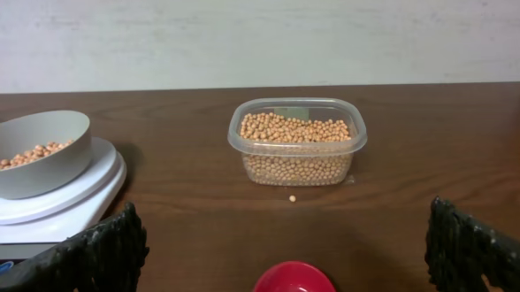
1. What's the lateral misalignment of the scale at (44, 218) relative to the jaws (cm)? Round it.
left by 24cm
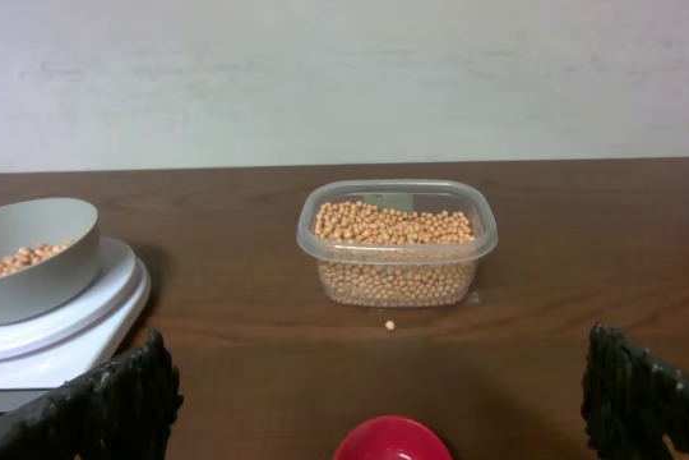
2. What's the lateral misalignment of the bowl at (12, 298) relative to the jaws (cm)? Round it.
left by 24cm
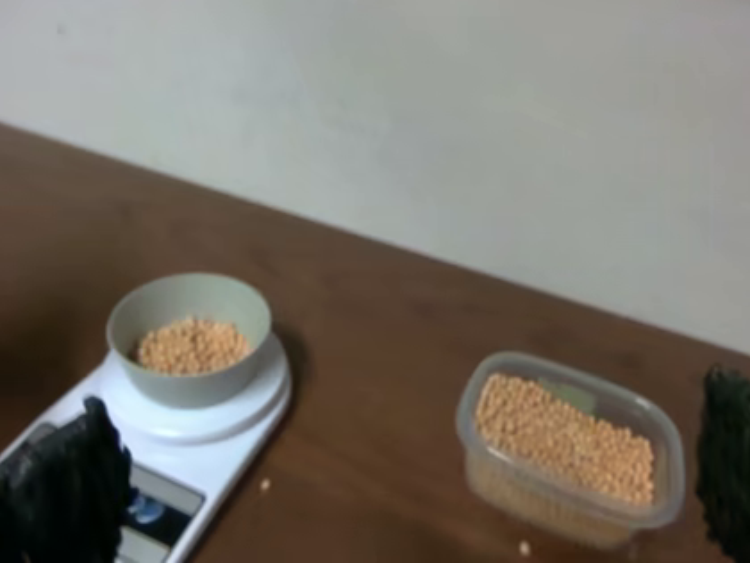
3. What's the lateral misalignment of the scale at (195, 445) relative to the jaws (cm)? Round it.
left by 15cm
